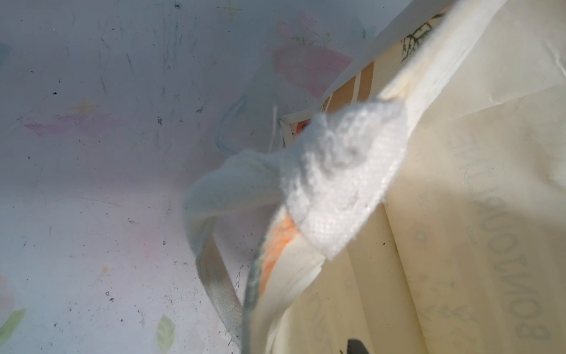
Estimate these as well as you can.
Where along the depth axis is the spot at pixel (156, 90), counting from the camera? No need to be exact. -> 30 cm.
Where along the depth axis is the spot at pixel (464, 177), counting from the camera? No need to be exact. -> 23 cm.
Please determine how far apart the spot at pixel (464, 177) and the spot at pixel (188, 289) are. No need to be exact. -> My estimate is 28 cm.
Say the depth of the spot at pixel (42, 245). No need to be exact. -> Roughly 25 cm from the viewpoint.
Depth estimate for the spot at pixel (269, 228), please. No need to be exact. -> Roughly 7 cm from the viewpoint.
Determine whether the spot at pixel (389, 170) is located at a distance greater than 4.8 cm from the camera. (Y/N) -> Y
